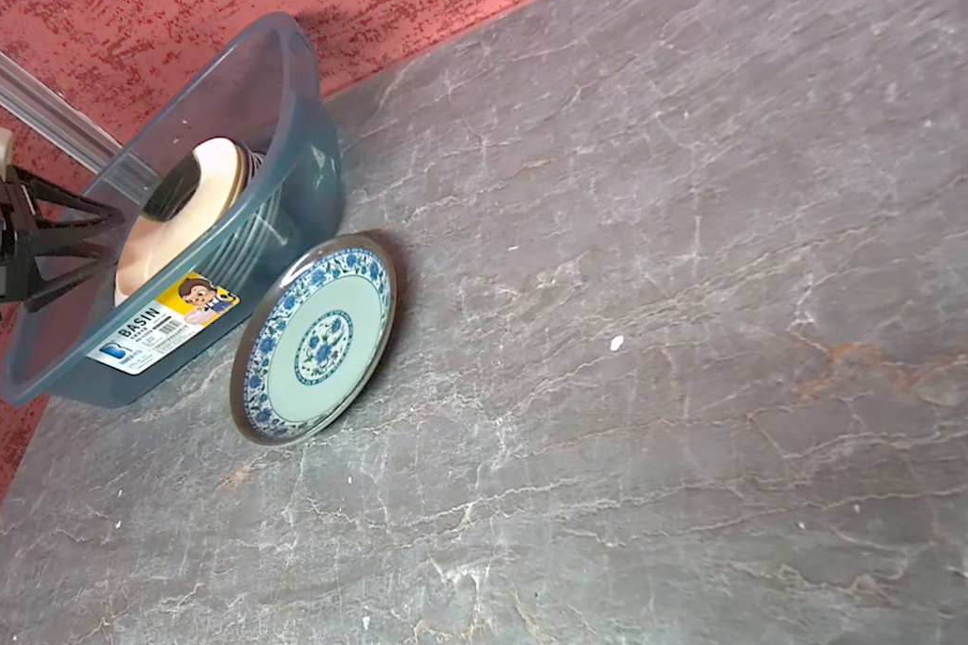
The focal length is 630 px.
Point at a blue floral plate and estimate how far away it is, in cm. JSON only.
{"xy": [314, 337], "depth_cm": 44.4}
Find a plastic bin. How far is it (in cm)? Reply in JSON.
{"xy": [251, 99], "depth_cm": 56.8}
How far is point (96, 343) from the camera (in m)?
0.472
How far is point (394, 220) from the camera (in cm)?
45.4
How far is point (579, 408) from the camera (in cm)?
30.2
